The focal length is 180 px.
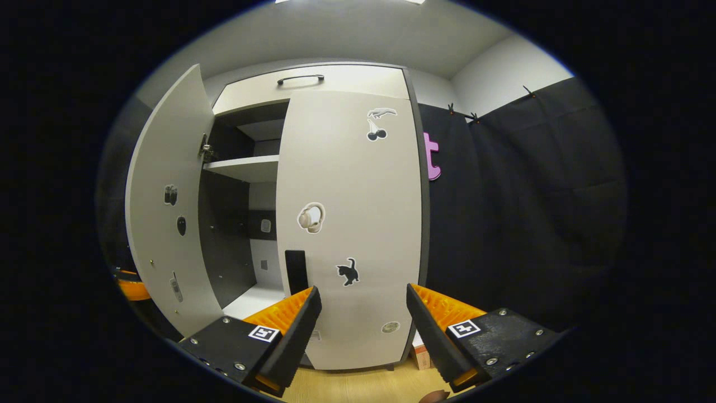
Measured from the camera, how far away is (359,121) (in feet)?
0.971

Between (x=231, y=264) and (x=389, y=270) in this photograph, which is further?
(x=231, y=264)

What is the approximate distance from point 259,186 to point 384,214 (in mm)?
525

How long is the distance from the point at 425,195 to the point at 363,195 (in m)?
0.115

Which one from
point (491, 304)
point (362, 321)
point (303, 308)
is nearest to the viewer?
point (303, 308)

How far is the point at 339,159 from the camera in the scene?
286 millimetres

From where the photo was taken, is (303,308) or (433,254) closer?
(303,308)

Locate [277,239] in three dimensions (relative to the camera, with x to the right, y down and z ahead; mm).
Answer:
(-130, 61, 260)

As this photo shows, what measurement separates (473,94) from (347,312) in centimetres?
203.9

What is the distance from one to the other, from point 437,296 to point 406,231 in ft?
0.633

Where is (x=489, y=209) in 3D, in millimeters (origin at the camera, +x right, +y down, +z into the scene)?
(698, 19, 767)

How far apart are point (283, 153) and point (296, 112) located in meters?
0.101

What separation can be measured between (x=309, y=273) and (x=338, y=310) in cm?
10.2

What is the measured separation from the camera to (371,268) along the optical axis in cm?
28.6

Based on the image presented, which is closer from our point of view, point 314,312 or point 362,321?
point 314,312

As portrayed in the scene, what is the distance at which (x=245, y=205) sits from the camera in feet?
1.815

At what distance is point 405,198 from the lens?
300 millimetres

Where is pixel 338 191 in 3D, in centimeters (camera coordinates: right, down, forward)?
(-3.4, -2.7, 28.3)

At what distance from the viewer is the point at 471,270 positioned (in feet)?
2.498

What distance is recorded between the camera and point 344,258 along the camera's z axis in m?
0.280

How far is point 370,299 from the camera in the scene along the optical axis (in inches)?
11.22

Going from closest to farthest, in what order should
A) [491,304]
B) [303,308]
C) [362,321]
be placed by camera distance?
[303,308]
[362,321]
[491,304]

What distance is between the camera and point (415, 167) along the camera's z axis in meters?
0.306
